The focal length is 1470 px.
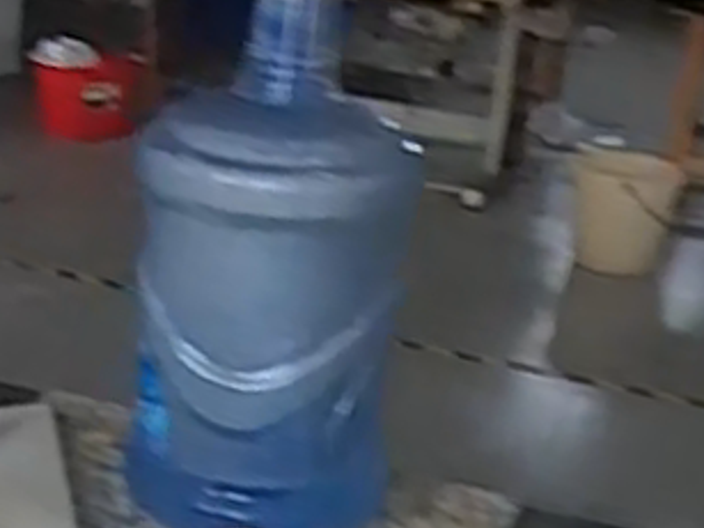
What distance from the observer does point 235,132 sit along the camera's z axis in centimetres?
121.3

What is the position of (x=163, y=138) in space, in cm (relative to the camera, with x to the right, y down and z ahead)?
(-15.5, -10.3, 120.6)

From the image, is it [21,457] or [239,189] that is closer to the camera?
[239,189]

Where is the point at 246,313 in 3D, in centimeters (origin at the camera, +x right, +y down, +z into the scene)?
(-9.0, 4.2, 125.4)

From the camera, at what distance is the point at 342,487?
1330mm

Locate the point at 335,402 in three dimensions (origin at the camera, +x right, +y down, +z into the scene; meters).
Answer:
(-0.014, 0.120, 1.272)

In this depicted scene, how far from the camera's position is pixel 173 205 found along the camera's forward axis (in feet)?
4.042

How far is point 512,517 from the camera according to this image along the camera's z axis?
4.648 feet

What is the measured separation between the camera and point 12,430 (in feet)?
4.633

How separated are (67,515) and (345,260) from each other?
13.27 inches

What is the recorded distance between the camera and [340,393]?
4.150 ft

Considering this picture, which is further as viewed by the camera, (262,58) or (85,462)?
(85,462)

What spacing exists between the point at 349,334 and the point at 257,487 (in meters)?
0.176

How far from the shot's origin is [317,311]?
1241 mm

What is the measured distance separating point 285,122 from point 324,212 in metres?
0.081

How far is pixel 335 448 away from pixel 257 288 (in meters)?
0.165

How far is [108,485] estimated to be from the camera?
1352 millimetres

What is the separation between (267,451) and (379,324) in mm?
158

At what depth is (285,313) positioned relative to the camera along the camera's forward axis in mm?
1248

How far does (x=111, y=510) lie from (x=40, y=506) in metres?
0.064
